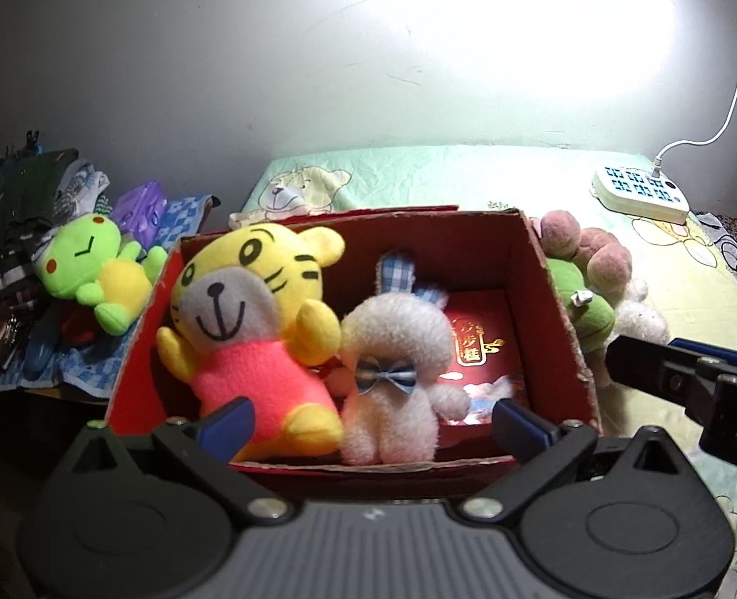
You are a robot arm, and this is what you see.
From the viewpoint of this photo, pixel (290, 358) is 228 mm away.
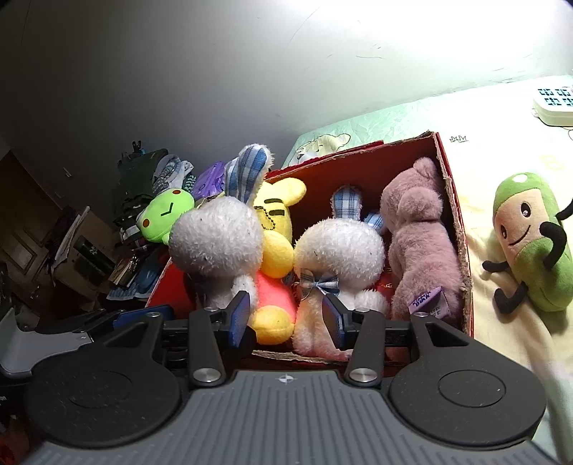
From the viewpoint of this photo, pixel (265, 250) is 224 mm away.
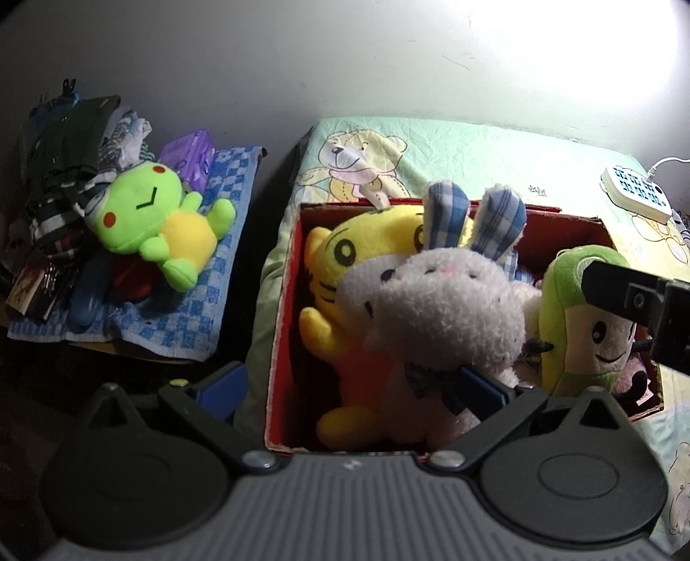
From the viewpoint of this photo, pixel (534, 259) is 290 mm away.
